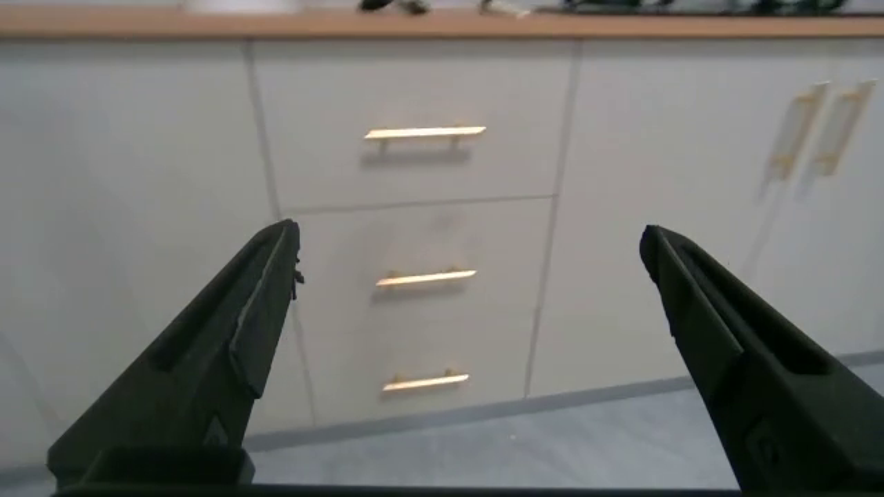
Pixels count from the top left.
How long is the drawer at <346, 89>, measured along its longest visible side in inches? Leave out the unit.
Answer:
15.8
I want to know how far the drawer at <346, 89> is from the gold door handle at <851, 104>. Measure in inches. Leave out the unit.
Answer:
30.4
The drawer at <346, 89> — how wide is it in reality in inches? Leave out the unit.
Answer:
8.4
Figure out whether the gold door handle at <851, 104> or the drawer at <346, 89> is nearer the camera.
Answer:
drawer
